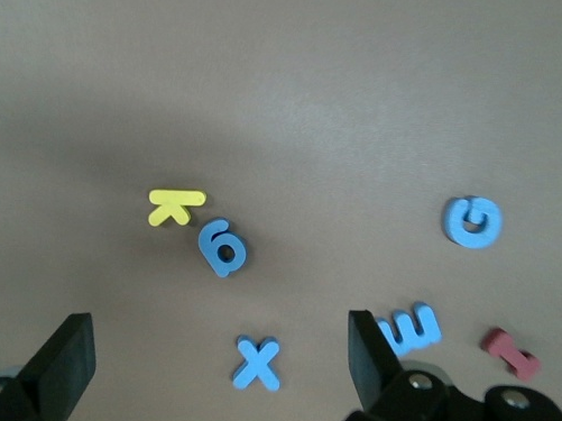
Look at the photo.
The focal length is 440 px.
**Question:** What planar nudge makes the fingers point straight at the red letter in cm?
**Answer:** right: 17.0, down: 6.9

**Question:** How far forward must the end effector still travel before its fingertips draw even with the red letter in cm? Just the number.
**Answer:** 9.1

